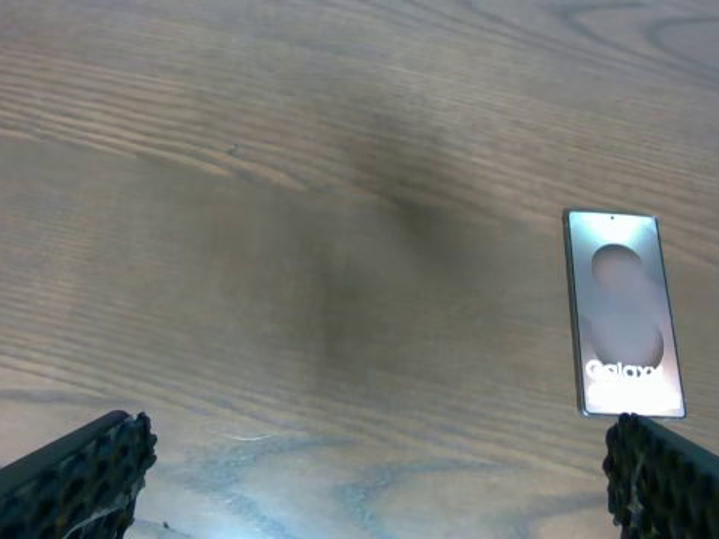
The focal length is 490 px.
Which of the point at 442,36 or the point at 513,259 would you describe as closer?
the point at 513,259

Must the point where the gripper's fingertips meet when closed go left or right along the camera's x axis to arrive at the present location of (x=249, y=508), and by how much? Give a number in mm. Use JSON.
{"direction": "left", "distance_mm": 74}

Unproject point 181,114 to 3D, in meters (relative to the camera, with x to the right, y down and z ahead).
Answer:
(-0.150, -0.131, 0.417)

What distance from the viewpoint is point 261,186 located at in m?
0.396

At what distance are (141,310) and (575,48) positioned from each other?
1.491 feet

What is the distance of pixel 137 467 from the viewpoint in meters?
0.099

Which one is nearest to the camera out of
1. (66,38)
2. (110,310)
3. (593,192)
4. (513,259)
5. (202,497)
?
(202,497)

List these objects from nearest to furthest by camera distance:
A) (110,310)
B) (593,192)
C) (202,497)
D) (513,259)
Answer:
(202,497) → (110,310) → (513,259) → (593,192)

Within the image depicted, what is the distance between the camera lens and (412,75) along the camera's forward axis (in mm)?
442

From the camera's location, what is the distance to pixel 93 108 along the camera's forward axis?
41.5 centimetres

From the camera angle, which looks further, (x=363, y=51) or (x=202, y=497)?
(x=363, y=51)

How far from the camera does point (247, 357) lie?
0.350 meters

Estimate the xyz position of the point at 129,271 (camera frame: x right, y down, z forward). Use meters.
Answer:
(-0.171, 0.002, 0.368)

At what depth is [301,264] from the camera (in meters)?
0.375

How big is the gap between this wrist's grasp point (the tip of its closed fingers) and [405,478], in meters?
0.257

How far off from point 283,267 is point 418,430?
0.155 metres

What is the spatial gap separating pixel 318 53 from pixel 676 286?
0.368 meters

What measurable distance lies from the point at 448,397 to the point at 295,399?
0.355 feet

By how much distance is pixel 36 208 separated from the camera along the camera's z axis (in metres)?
0.381

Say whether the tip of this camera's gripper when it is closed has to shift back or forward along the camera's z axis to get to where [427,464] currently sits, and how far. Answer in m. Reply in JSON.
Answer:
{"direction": "forward", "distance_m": 0.234}

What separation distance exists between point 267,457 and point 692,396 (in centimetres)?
31.5

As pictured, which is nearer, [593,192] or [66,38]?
[593,192]

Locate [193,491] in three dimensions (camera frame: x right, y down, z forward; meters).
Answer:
(-0.108, 0.145, 0.319)

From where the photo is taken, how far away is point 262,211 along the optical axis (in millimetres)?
389

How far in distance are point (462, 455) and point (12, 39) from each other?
50.9cm

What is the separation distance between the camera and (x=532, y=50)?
459mm

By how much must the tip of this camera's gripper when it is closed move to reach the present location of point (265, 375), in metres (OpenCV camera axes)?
(-0.069, 0.041, 0.251)
